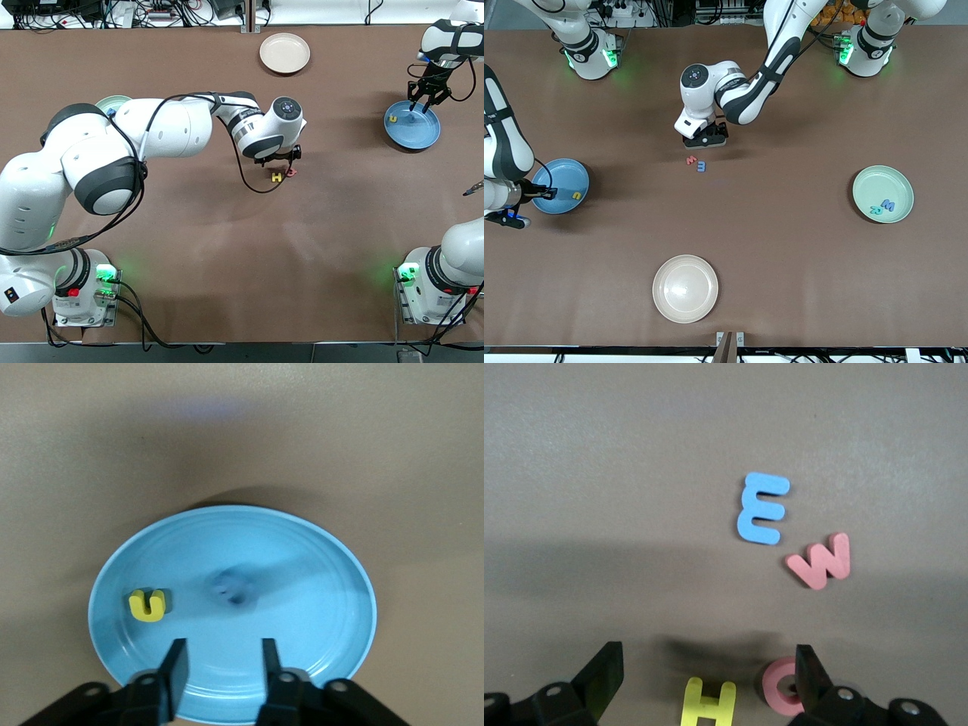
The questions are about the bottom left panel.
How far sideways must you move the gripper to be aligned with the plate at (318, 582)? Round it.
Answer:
0.06 metres to the right
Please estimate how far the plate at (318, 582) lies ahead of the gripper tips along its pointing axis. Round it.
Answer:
0.05 metres
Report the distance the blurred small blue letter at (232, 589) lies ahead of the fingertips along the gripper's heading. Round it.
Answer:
0.05 metres
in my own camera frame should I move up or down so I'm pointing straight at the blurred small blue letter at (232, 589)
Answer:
up
